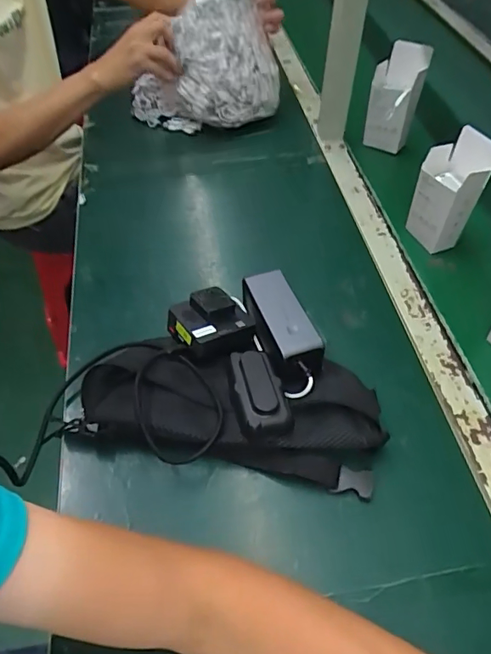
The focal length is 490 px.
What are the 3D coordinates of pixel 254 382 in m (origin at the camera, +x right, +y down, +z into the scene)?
(0.009, 0.056, 0.496)

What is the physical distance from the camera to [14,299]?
1.55 m

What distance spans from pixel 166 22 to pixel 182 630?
31.88 inches

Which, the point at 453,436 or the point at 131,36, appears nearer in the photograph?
the point at 453,436

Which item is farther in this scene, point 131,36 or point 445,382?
point 131,36

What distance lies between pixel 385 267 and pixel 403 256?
0.124 feet

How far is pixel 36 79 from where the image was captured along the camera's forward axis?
2.908 feet

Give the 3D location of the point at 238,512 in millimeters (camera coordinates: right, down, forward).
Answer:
(-7, 174, 465)

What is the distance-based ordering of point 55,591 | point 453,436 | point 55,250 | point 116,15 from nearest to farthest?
point 55,591
point 453,436
point 55,250
point 116,15

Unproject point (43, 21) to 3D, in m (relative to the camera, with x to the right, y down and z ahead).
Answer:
(-0.352, -0.532, 0.862)

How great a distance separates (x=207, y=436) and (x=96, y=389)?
0.399 ft

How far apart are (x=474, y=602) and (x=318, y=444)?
180 millimetres

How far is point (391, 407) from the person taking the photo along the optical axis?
52.6 centimetres

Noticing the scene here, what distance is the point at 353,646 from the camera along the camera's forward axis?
0.34 m

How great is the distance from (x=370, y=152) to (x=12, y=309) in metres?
1.21

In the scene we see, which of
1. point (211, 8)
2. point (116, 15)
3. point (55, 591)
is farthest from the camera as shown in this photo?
point (116, 15)

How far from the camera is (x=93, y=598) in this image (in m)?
0.32

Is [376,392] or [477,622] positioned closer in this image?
[477,622]

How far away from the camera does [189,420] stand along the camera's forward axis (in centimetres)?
48.4

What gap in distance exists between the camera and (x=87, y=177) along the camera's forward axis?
2.544 ft

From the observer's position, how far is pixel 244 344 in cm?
55.0

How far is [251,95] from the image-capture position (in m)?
0.80

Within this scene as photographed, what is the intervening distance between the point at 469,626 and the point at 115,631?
282mm
